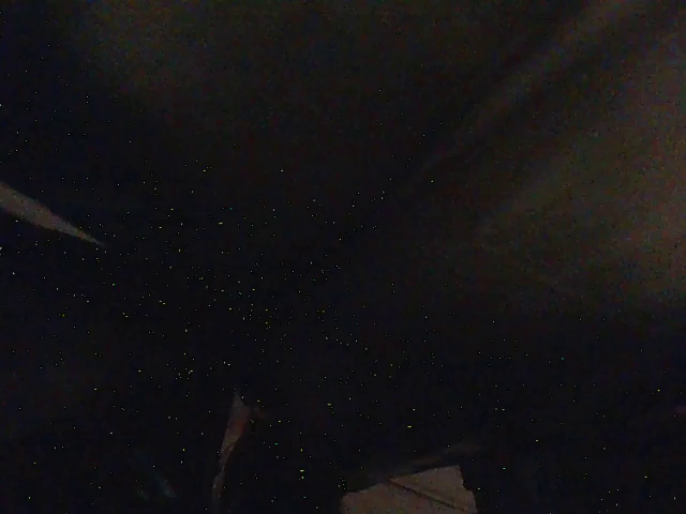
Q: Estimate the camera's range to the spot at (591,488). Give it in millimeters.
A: Maybe 62 mm.
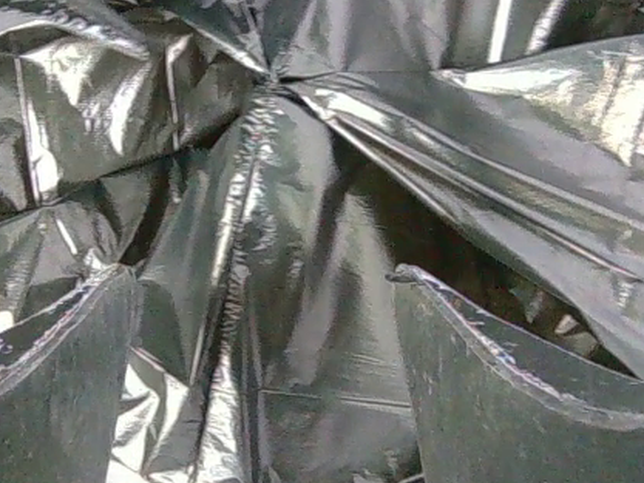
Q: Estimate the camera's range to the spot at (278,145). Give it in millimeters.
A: Maybe 160 mm.
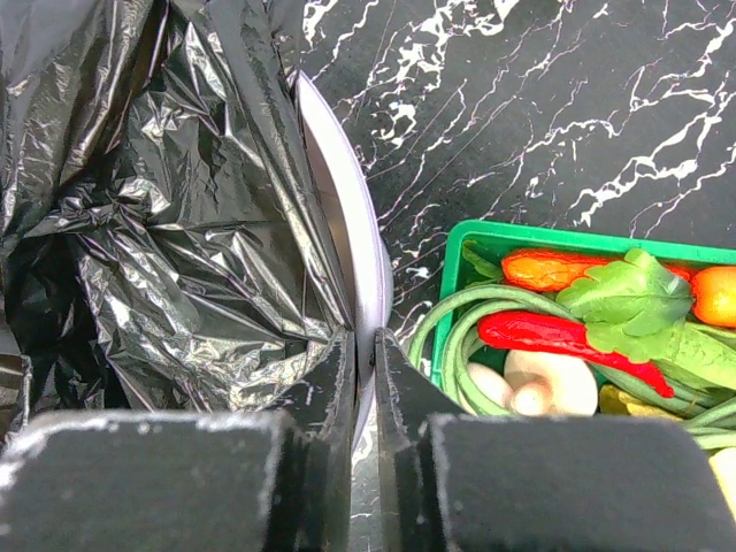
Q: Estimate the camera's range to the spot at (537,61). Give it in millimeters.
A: Maybe 410 mm.
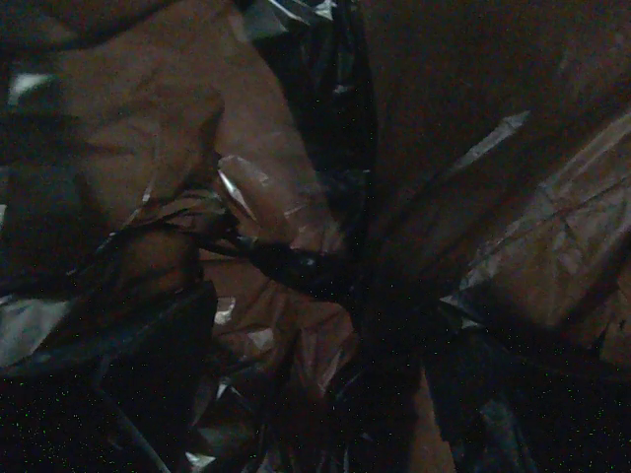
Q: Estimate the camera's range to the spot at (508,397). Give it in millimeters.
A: Maybe 74 mm.
